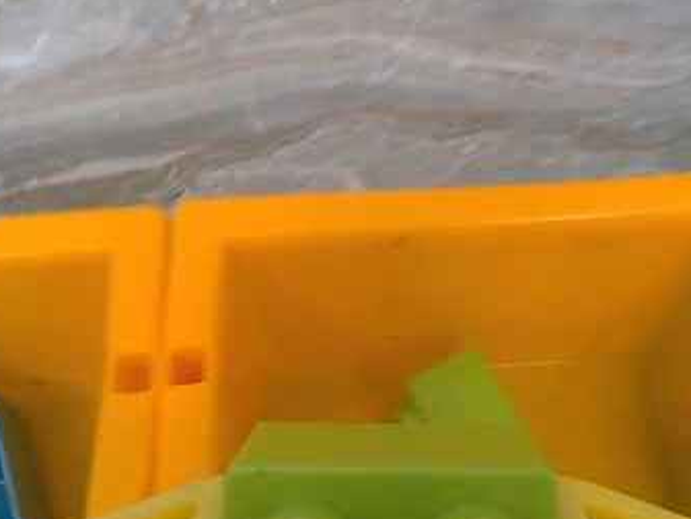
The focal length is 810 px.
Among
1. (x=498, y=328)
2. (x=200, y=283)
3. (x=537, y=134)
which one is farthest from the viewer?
(x=537, y=134)

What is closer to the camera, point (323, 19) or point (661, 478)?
point (661, 478)

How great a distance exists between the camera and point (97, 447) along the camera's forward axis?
137 millimetres

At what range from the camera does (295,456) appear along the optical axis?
0.082 m

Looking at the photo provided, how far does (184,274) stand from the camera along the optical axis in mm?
151

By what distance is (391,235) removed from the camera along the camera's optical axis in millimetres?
155

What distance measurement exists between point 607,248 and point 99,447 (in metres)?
0.103

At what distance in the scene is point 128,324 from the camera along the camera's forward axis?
14.7 centimetres

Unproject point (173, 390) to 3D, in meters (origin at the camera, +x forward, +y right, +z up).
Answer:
(0.140, -0.029, -0.022)

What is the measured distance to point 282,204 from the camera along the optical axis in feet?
0.515

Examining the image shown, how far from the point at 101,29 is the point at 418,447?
0.800 ft

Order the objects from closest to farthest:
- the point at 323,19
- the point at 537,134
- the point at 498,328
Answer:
the point at 498,328 < the point at 537,134 < the point at 323,19

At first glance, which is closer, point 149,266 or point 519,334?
point 149,266

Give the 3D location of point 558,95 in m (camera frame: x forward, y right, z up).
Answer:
(0.266, 0.071, 0.055)

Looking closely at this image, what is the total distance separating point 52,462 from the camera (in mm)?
208

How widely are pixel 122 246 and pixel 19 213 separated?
113 millimetres

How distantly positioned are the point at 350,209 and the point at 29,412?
0.353 ft

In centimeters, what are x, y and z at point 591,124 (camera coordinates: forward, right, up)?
(26.0, 8.1, 4.4)

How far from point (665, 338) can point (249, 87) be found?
0.156 meters

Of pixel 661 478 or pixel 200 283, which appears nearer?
pixel 200 283

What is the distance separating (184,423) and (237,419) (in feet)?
0.053

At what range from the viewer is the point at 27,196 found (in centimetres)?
25.4

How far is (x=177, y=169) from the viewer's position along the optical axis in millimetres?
257
